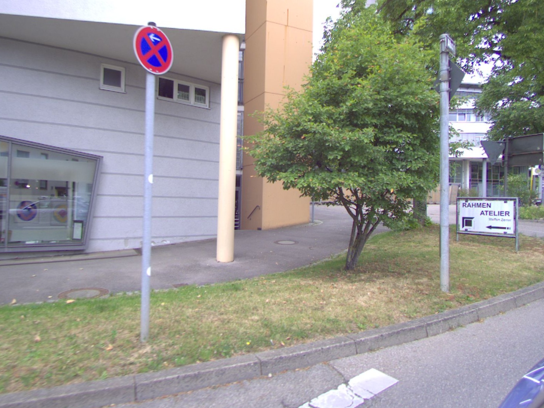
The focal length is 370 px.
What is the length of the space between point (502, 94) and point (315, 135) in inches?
798

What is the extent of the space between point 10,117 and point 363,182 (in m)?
8.46

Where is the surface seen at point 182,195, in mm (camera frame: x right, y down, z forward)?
(-2744, -242, 11250)

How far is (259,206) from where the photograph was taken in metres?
14.7

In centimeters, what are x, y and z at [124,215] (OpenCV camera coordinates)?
(-413, 31, 1011)

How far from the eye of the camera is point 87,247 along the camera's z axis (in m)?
9.24

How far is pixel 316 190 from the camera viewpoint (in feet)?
19.1

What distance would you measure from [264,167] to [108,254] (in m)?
5.36

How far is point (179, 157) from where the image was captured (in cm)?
1113

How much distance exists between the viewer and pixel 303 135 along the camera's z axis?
579 centimetres

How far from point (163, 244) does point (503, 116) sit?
62.9 ft

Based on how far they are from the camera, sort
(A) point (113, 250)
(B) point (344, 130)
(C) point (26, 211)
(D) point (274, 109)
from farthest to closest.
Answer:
(C) point (26, 211), (A) point (113, 250), (D) point (274, 109), (B) point (344, 130)

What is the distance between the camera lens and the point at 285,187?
6246 mm

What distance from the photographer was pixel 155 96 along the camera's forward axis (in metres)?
3.31

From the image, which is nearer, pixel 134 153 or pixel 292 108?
pixel 292 108

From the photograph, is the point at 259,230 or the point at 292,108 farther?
the point at 259,230

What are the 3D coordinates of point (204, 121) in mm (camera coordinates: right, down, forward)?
(-2156, -2560, 11682)

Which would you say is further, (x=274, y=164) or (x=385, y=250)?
(x=385, y=250)

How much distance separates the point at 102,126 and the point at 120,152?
0.83 metres

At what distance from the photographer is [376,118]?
557cm

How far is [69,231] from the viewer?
9451mm

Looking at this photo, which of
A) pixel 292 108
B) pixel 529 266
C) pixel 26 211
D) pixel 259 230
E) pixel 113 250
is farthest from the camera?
pixel 259 230

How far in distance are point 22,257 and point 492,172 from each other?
232 feet
